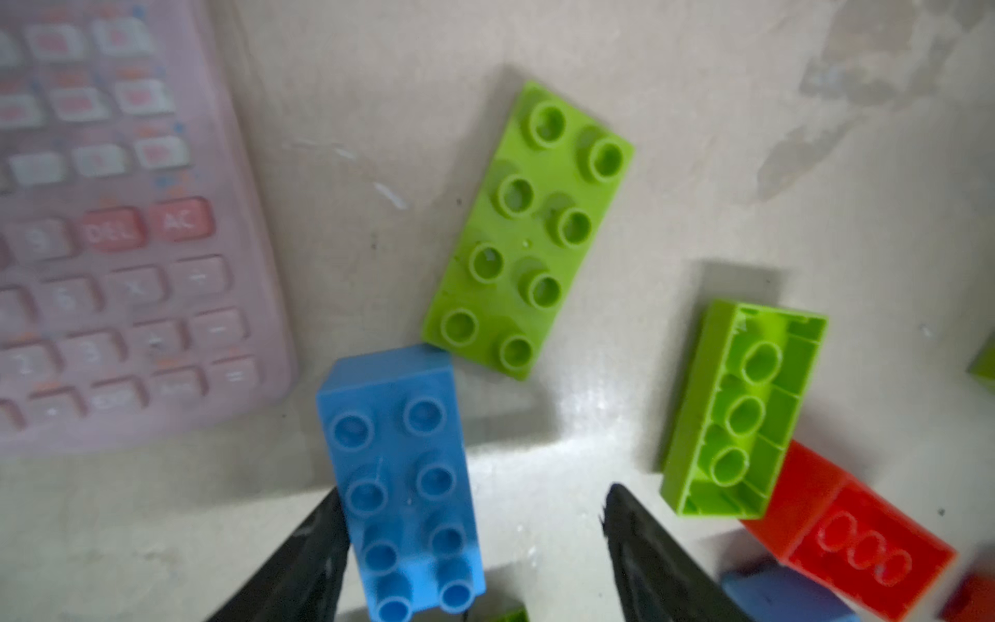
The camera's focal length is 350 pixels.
1. Would pulling the pink calculator to the right bring it closer to the centre of the photo?
yes
2. Switching this landscape shot to portrait by rotating it 90 degrees to the left, is the pink calculator above or below the blue lego @ (x=388, y=413)?
below
